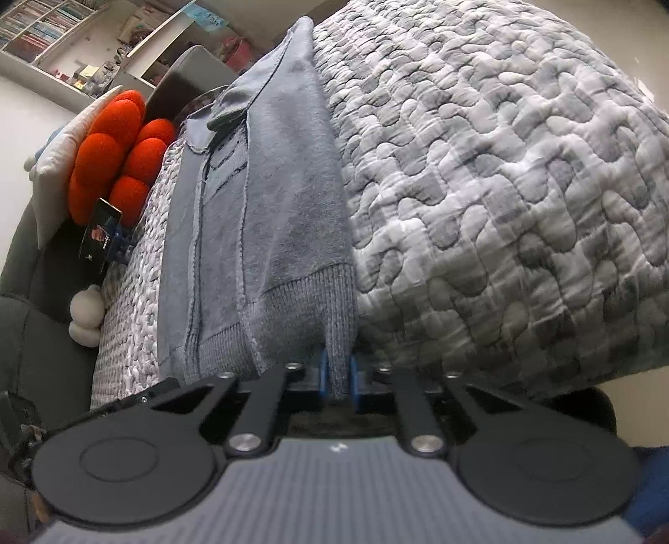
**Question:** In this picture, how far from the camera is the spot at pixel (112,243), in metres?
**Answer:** about 0.559 m

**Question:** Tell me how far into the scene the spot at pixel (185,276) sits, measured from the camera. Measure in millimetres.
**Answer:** about 287 mm

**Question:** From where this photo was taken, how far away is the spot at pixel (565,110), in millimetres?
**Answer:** about 110 mm

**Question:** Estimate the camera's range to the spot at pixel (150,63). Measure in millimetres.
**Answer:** about 998 mm

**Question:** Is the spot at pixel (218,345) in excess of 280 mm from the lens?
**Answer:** no

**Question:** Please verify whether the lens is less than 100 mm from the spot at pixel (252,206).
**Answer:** no

